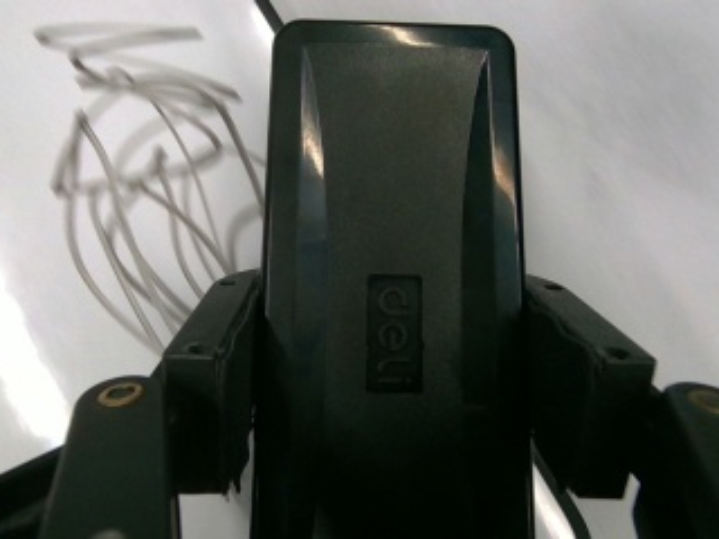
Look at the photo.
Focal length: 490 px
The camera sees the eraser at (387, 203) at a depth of 81 millimeters.
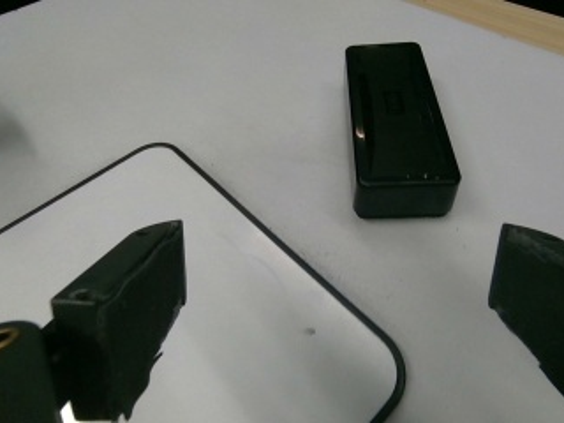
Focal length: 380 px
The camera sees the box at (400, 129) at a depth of 197 millimeters.
